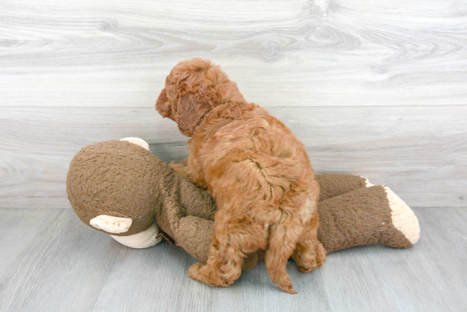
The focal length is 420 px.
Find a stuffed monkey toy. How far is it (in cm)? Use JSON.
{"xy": [190, 209], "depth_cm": 64.8}
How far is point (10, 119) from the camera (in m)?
0.748
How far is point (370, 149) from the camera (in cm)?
76.7
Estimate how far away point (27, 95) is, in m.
0.730
